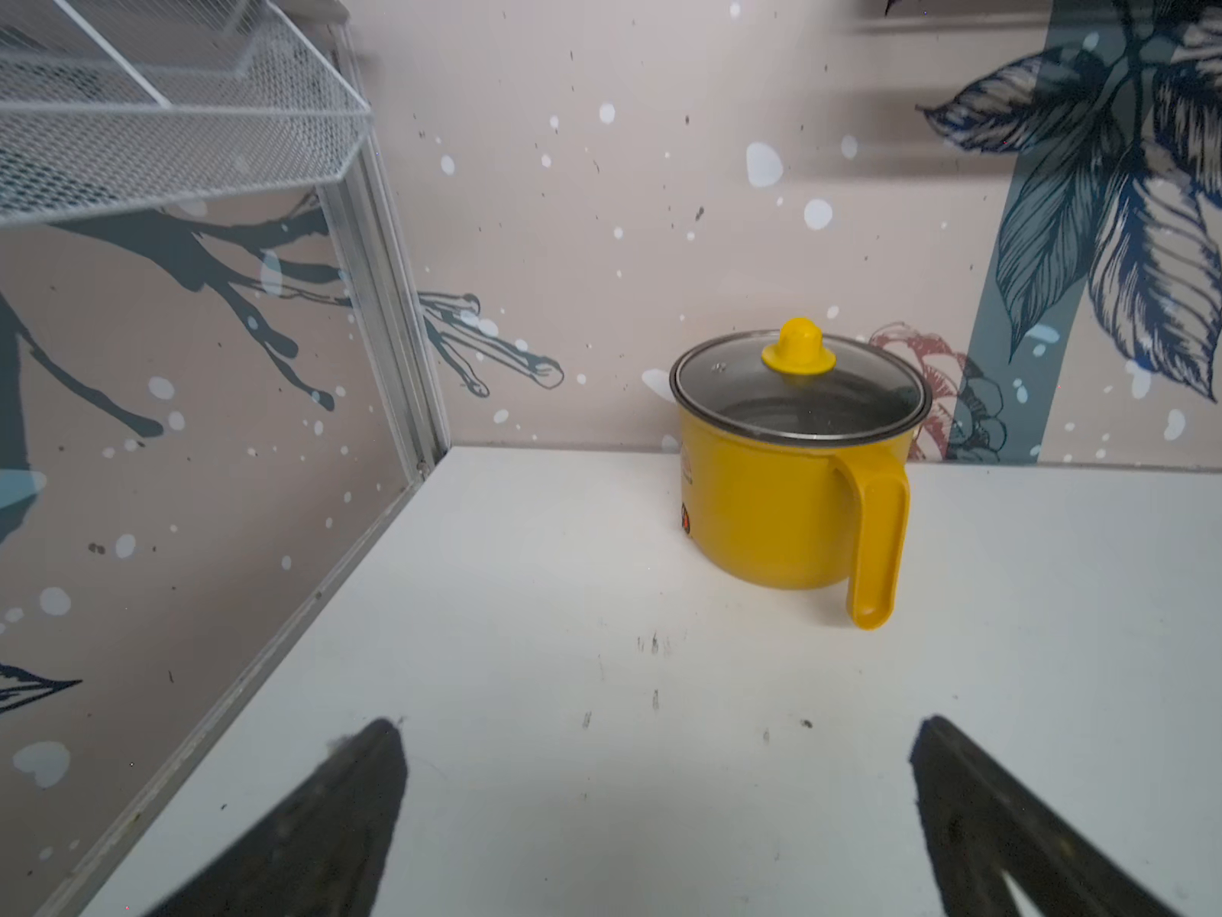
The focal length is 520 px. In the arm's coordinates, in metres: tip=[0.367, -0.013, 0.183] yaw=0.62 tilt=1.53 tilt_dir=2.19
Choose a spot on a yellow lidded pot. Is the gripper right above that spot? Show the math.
Yellow lidded pot: at (782, 494)
Going straight down, the gripper lands: below the picture
Error right in the picture ~ 0.075 m
Error up in the picture ~ 0.198 m
Picture right, in the arm's axes = (cos(yaw), sin(yaw)) = (cos(0.62), sin(0.62)) = (0.814, 0.581)
Picture up, in the arm's axes = (-sin(yaw), cos(yaw)) = (-0.581, 0.814)
Move = error right * picture right + error up * picture up = 0.075 * (0.814, 0.581) + 0.198 * (-0.581, 0.814) = (-0.054, 0.205) m
Goal = tip + move = (0.367, -0.013) + (-0.054, 0.205) = (0.313, 0.192) m
Length of the move = sqrt((-0.054)**2 + 0.205**2) = 0.212 m
Lined up (within 0.02 m)? 0.212 >= 0.02, so no
